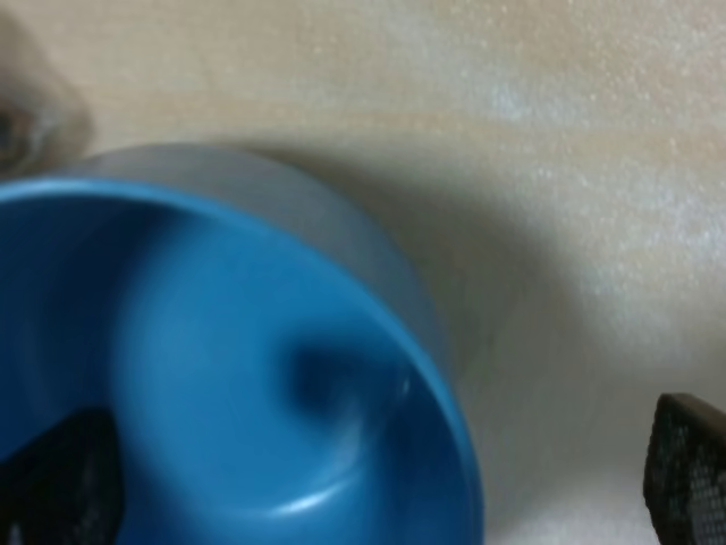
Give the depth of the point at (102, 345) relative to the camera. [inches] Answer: 6.5 in from the camera.
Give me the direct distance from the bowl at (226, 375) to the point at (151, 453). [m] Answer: Somewhere around 0.059 m.
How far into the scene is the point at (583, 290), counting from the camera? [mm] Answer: Its depth is about 160 mm.
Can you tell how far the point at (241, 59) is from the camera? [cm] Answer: It's about 14.5 cm away.
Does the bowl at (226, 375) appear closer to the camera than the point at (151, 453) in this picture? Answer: No
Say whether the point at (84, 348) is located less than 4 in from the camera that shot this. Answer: No
